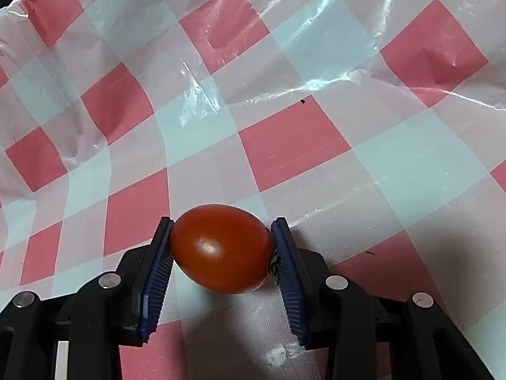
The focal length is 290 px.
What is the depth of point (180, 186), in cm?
18.9
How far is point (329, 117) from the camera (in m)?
0.171
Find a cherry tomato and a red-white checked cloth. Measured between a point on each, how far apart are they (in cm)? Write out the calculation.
Cherry tomato: pixel (222, 247), depth: about 9.9 cm
Red-white checked cloth: pixel (359, 44), depth: about 17.1 cm
Gap across the image: about 13.9 cm
Depth gap = 17.1 - 9.9 = 7.2 cm
Total distance = sqrt(gap across the image^2 + depth gap^2) = sqrt(13.9^2 + 7.2^2) = 15.7 cm
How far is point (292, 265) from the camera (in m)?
0.087
